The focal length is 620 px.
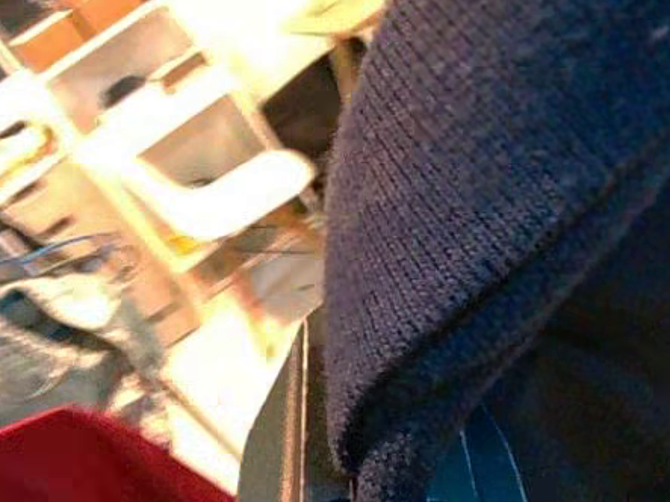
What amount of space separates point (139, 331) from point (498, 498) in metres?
0.82

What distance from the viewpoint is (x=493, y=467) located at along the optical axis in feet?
0.23

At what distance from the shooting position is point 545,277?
0.192 feet

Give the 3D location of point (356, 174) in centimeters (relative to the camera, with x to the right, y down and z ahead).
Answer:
(0.2, -0.8, 6.5)

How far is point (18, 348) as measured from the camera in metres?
0.71

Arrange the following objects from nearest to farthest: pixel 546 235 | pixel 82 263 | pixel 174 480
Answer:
1. pixel 546 235
2. pixel 174 480
3. pixel 82 263

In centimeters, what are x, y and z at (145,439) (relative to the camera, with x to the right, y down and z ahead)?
(-18.2, 18.1, 58.9)

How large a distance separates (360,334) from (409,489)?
16mm

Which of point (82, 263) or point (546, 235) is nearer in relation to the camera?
point (546, 235)

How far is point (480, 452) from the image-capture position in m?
0.07

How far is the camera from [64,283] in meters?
0.79

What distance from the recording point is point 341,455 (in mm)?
64

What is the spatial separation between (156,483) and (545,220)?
0.60 m

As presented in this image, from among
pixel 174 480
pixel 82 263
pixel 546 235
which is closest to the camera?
pixel 546 235

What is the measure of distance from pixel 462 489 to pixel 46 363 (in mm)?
753

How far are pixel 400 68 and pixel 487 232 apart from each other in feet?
0.06

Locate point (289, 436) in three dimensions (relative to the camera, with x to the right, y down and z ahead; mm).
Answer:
(-5, 21, 71)

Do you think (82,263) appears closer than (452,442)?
No

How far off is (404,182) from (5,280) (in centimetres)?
84.9

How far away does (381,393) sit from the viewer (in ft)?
0.20

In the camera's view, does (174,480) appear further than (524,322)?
Yes

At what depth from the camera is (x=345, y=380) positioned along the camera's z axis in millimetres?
64

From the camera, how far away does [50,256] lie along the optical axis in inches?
34.40
